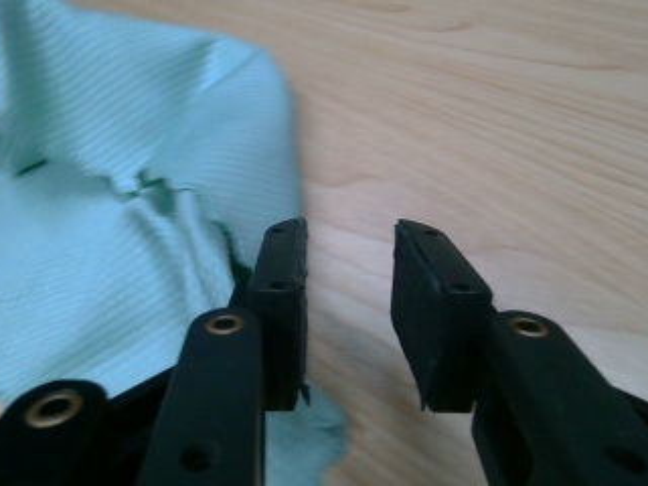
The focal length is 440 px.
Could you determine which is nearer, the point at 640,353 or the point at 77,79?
the point at 640,353

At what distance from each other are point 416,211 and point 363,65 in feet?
0.28

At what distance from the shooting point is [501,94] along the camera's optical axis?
17.4 centimetres

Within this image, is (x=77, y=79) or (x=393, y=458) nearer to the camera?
(x=393, y=458)

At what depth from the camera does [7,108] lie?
0.17m

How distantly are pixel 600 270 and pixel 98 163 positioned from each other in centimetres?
18.5

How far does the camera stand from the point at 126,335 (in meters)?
0.13

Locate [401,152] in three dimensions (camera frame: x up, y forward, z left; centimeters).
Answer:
(3.4, 16.6, -2.9)

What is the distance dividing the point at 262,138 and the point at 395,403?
98mm

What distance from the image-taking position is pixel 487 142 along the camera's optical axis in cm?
16.3

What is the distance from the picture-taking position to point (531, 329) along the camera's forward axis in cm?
6.8

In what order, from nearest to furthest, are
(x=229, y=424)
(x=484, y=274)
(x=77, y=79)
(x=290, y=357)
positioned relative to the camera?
(x=229, y=424)
(x=290, y=357)
(x=484, y=274)
(x=77, y=79)

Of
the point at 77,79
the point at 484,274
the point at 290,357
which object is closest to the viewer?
the point at 290,357

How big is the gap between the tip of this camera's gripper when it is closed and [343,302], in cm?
2.7

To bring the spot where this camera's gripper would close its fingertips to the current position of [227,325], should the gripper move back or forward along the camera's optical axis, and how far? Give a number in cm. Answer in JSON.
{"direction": "back", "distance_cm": 4.0}

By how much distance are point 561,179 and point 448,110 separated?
0.166ft

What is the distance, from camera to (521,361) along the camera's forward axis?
6.0 centimetres

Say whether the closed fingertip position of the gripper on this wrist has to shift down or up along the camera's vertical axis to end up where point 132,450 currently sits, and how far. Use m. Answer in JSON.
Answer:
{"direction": "down", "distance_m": 0.021}

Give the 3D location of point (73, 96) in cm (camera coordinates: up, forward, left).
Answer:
(6.0, 17.5, 10.1)

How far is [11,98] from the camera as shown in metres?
0.17

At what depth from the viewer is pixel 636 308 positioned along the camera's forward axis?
0.12 m

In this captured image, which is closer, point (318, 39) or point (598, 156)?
point (598, 156)

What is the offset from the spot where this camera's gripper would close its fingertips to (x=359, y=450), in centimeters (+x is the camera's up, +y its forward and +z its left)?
(-4.7, 0.1, -0.3)

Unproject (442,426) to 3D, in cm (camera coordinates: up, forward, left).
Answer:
(-4.7, 11.4, -3.1)

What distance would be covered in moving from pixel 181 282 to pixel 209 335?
0.215 ft

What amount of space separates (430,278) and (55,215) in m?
0.16

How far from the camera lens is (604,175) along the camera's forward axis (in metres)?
0.15
